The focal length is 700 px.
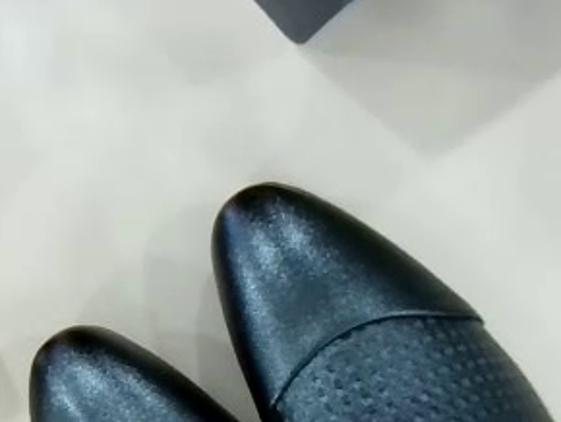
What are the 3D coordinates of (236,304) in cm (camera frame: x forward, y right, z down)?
(23.0, -1.4, 3.1)

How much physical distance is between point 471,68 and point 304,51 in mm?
70

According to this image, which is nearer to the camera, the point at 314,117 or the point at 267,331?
the point at 267,331

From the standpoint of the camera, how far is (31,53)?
0.933 ft

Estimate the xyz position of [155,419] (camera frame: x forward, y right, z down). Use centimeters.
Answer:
(21.3, -3.9, 6.6)

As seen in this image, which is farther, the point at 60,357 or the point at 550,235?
the point at 550,235

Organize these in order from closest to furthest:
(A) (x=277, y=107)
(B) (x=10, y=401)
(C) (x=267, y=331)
(C) (x=267, y=331) → (B) (x=10, y=401) → (A) (x=277, y=107)

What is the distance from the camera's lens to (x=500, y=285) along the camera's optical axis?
264 millimetres

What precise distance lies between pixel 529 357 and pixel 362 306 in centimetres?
8.5

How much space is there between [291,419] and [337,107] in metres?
0.127

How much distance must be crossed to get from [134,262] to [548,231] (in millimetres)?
164

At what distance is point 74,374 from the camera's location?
0.219m

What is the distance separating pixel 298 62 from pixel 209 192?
65 millimetres

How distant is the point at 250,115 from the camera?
27.8cm

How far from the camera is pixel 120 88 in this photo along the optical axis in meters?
0.280

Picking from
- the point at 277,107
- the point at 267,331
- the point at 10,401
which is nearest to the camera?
the point at 267,331

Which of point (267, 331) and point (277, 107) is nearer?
point (267, 331)

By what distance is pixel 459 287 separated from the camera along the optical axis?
0.864 ft

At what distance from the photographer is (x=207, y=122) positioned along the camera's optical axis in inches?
10.90

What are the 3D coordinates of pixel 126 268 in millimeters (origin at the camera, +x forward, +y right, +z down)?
(263, -59, 22)

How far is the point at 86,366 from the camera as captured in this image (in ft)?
0.720

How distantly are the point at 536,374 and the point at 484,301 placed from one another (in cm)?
3.6

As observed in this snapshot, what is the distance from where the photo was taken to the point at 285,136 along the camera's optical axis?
27.6 cm
